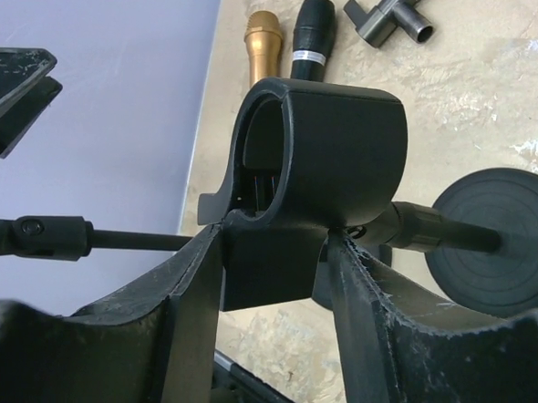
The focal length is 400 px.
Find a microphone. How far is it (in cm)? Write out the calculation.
Position in the image: (315, 20)
Edges: (294, 36), (334, 41)
Size in the image = √((334 − 294)² + (41 − 36)²) = 40 px
Actual size ≈ 4.4 cm
Depth = focal length × actual size ÷ size in the image = 400 × 4.4 ÷ 40 = 44.0 cm
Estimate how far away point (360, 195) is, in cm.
12.1
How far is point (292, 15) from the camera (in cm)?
51.3
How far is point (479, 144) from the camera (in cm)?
31.2
